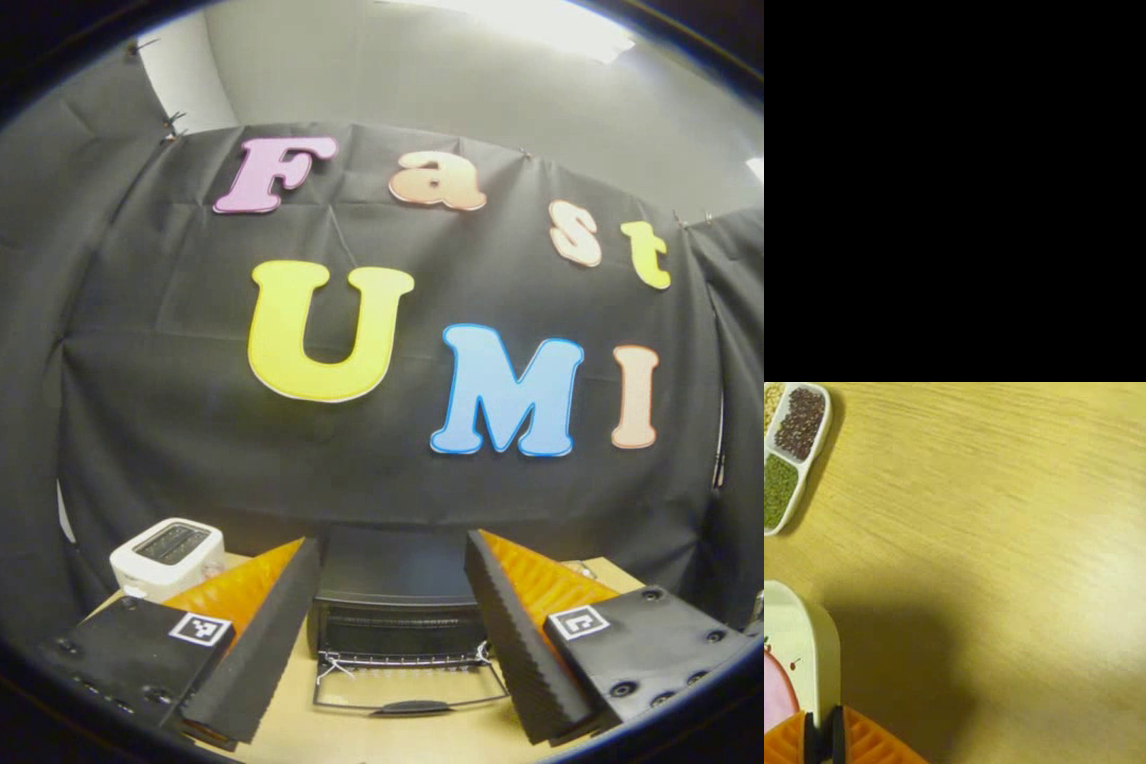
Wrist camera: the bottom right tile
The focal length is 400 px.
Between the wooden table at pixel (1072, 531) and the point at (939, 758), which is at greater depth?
the point at (939, 758)

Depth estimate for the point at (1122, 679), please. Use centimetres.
18.3 centimetres

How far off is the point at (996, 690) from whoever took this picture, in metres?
0.222 metres

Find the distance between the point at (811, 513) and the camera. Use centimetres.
32.0 centimetres

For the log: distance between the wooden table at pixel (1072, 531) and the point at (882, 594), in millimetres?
140 millimetres

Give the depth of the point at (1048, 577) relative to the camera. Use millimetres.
209 millimetres

